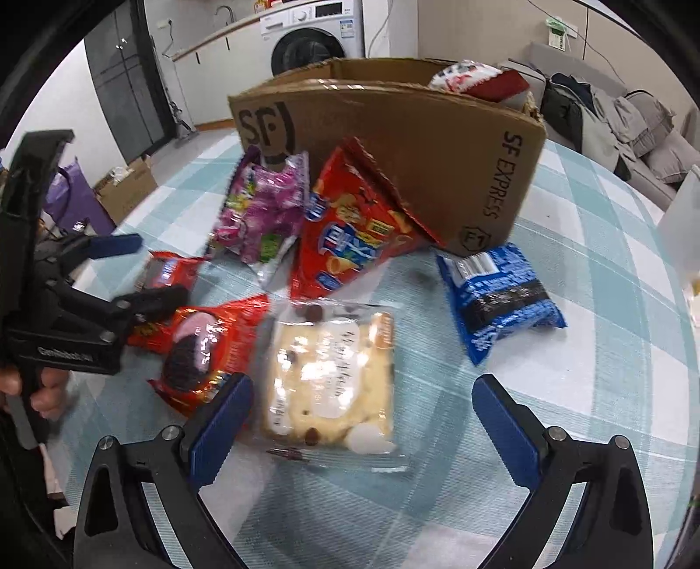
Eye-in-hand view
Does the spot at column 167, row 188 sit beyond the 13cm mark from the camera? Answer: Yes
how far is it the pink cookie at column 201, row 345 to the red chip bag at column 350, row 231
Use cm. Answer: 10.2cm
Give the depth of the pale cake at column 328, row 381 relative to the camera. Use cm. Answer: 12.2cm
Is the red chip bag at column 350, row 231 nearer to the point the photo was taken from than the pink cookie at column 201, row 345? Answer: No
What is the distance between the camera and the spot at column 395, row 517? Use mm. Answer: 100mm
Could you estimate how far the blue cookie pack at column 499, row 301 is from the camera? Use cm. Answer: 13.0cm
